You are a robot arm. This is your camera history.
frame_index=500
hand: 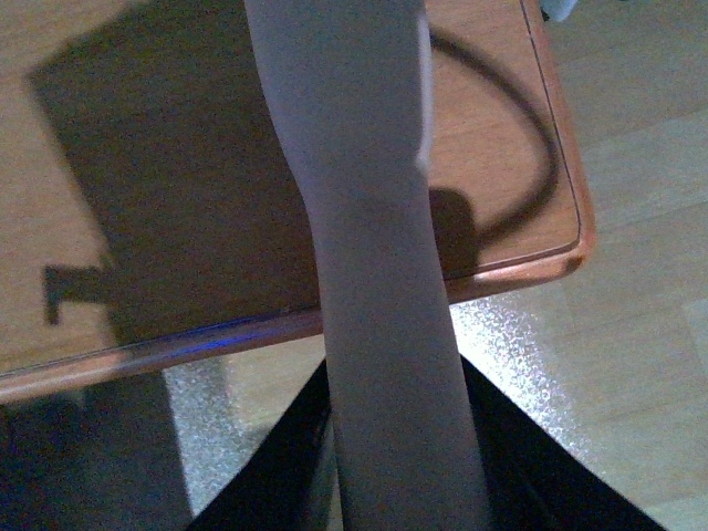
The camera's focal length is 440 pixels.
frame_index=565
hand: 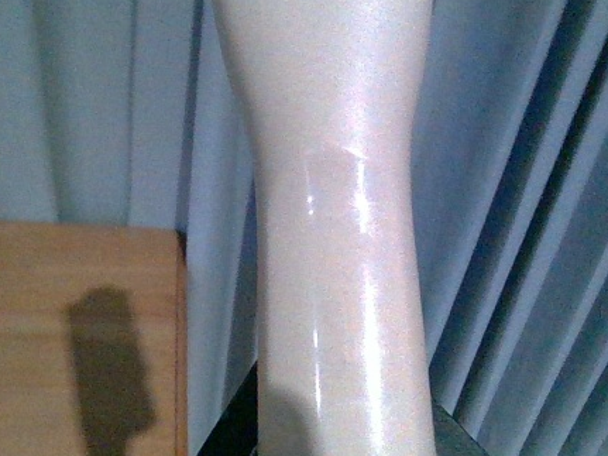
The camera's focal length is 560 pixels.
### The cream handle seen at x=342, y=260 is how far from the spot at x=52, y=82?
0.676 metres

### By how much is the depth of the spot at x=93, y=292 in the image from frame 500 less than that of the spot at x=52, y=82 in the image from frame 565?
0.499 metres

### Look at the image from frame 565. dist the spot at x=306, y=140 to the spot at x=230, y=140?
0.581 metres

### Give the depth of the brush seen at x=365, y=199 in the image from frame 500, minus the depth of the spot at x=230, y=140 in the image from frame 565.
-0.560 metres

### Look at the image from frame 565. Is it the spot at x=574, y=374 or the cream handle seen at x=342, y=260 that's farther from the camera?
The spot at x=574, y=374

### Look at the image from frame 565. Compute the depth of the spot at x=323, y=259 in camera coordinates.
0.072 metres

